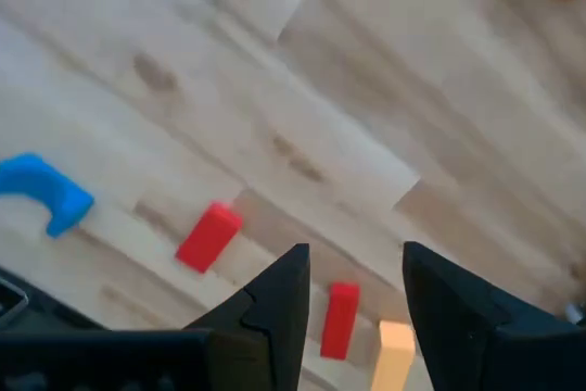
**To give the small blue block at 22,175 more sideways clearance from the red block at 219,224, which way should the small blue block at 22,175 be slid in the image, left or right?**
left

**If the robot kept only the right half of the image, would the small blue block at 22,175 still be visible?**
no

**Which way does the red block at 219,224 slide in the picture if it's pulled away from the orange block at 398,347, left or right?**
left

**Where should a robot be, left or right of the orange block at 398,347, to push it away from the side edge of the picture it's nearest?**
right

